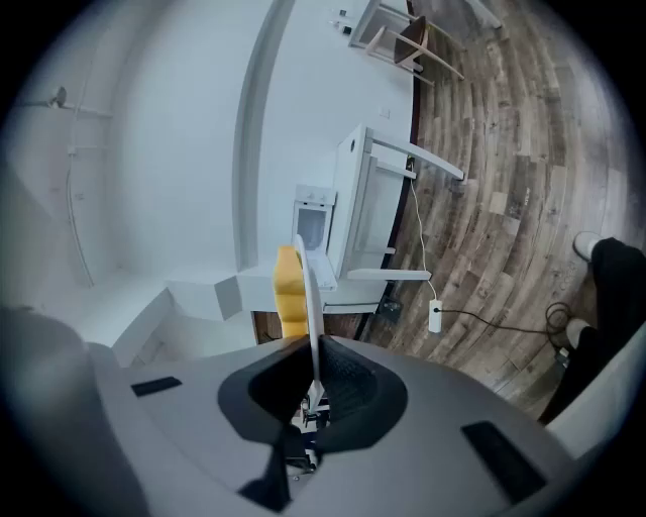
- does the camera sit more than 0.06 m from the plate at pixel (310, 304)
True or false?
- True
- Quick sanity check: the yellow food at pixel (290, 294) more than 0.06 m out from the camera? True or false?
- True
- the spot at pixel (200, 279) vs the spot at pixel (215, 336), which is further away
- The spot at pixel (215, 336)
